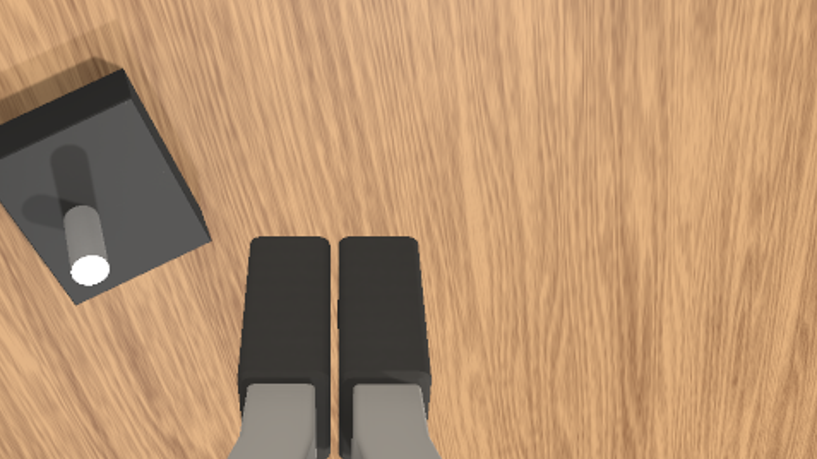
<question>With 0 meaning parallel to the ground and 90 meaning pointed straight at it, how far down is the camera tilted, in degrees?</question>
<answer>46</answer>
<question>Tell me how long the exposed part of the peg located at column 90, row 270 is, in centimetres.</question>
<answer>2.7</answer>
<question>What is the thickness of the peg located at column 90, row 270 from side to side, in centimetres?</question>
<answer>1.2</answer>
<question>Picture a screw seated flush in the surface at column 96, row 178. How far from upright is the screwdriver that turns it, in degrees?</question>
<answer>0</answer>
